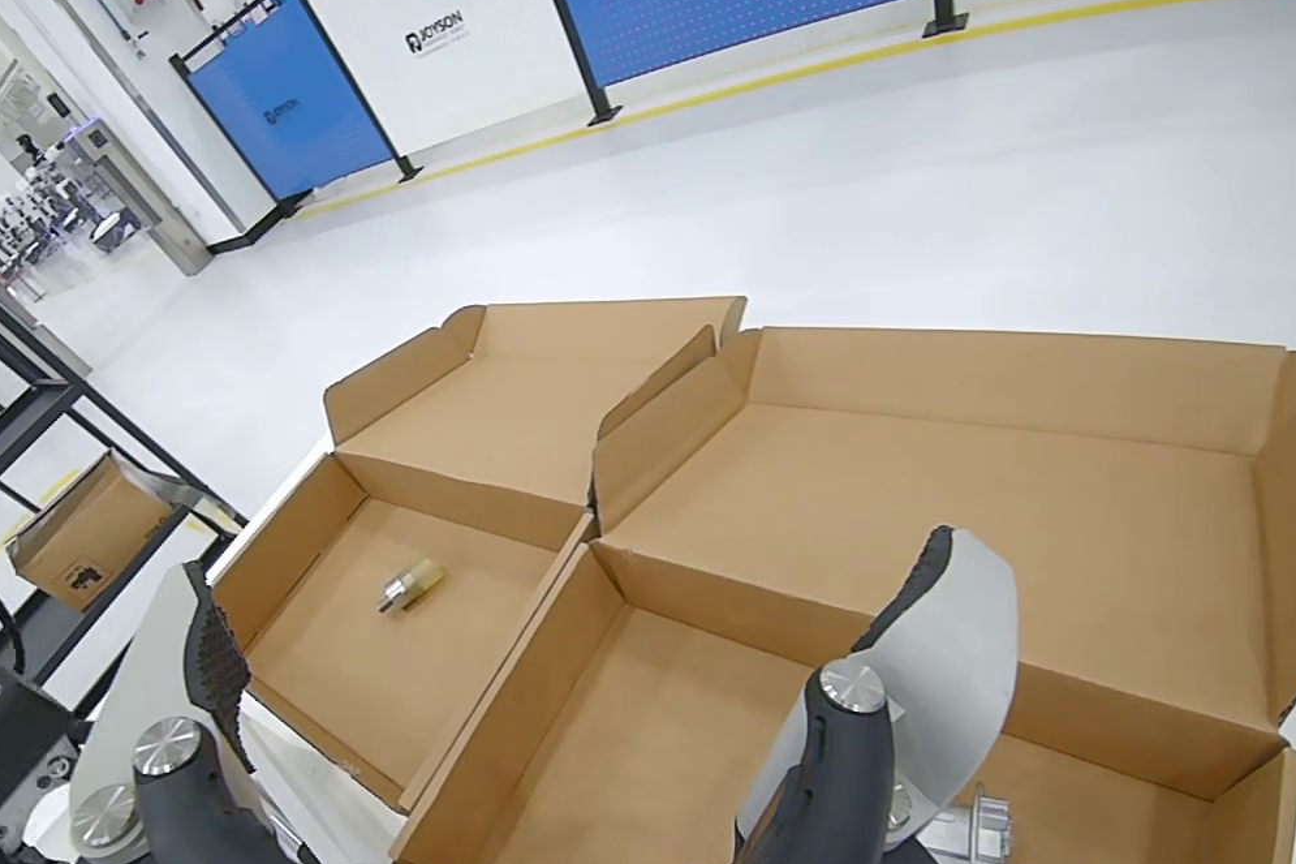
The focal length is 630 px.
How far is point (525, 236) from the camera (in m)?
2.554
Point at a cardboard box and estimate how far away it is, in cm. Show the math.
Location: (93, 531)
Edges: (65, 491), (133, 559)
Size in the image = √((133 − 65)² + (559 − 491)²) = 96 px
Actual size ≈ 20.4 cm
Depth = focal length × actual size ÷ size in the image = 630 × 20.4 ÷ 96 = 133.9 cm
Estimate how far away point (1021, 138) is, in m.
1.627
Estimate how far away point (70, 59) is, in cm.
289.0
